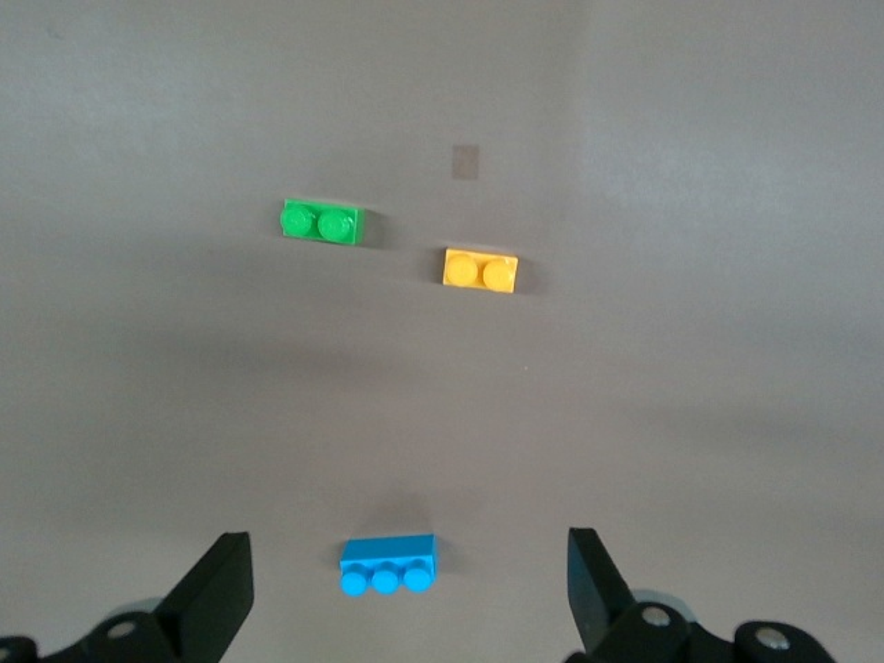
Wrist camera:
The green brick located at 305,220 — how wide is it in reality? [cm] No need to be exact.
Approximately 3 cm.
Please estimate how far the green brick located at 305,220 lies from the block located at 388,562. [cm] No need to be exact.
Around 34 cm, point to point.
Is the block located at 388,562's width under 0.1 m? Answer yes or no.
yes
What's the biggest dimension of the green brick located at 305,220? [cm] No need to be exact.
About 7 cm, I think.
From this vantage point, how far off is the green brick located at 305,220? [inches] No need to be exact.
I'd say 17 in.
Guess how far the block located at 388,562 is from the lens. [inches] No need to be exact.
It's roughly 21 in from the lens.
